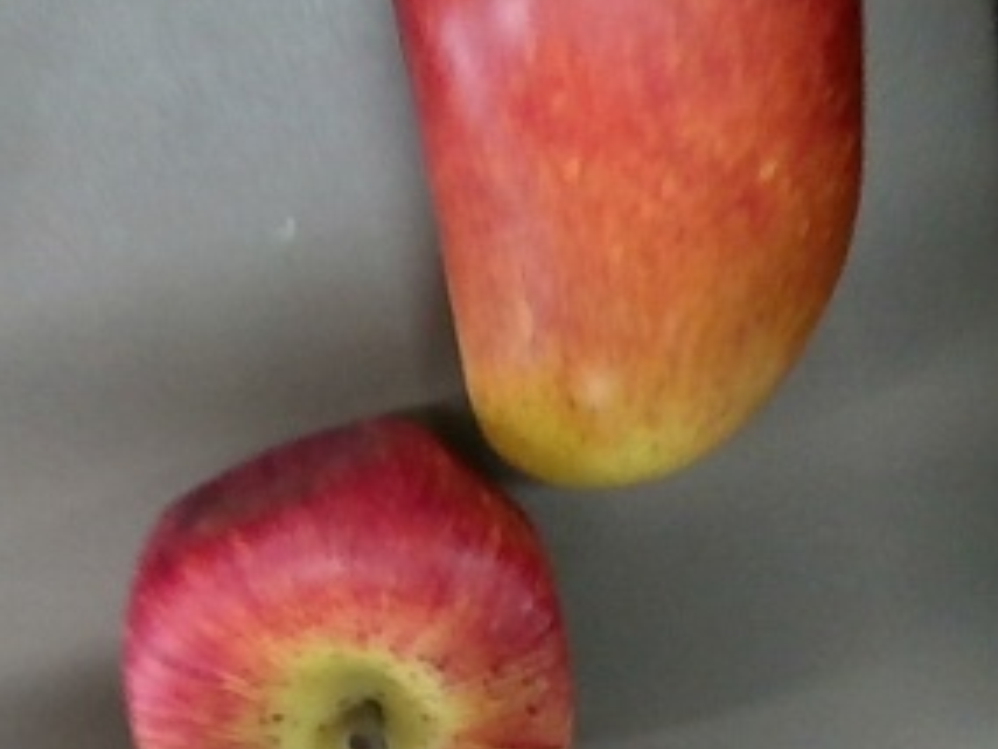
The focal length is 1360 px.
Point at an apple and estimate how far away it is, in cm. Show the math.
Position in the image: (344, 635)
Endpoints: (135, 738), (558, 611)
Size in the image = sqrt((558 - 135)**2 + (738 - 611)**2) = 442 px
Physical size ~ 6.1 cm
Depth = focal length * physical size / size in the image = 1360 * 6.1 / 442 = 18.8 cm
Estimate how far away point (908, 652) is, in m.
0.243
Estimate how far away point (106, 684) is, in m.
0.246
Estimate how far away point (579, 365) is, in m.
0.187
